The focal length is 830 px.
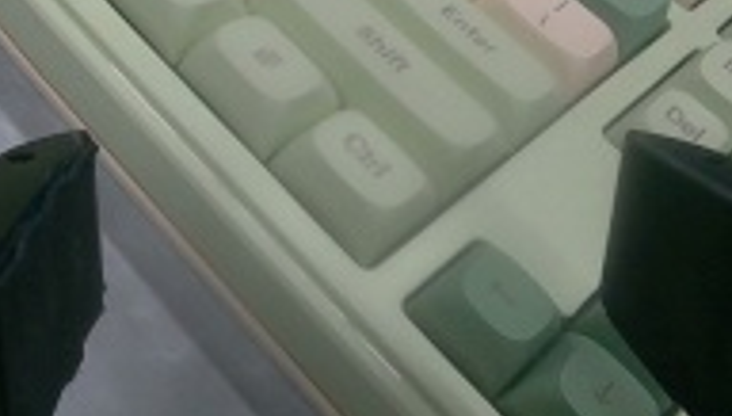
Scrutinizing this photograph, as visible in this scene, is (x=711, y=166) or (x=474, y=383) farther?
(x=474, y=383)

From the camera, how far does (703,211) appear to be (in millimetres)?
87

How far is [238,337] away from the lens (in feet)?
0.45

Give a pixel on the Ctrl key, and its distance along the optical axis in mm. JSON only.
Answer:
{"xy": [356, 181], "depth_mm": 127}

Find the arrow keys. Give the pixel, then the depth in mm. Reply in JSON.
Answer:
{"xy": [589, 395], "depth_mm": 120}

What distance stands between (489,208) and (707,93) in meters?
0.05

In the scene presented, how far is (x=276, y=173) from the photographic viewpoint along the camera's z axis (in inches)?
5.18

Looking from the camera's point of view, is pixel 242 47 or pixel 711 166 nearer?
pixel 711 166

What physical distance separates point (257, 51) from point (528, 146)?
51 mm

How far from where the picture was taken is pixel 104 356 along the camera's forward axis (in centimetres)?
12.8

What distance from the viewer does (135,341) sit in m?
0.13

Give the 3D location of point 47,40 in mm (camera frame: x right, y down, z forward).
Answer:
(-55, -29, 137)

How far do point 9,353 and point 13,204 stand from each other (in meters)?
0.02

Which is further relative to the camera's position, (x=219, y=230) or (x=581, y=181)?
(x=581, y=181)

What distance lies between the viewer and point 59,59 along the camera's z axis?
13.7 cm

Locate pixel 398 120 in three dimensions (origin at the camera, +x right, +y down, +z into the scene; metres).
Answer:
(0.005, -0.015, 0.137)

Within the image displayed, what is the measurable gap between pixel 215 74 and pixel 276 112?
0.041ft

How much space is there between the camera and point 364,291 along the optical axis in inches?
4.90

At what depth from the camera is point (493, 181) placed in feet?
0.47
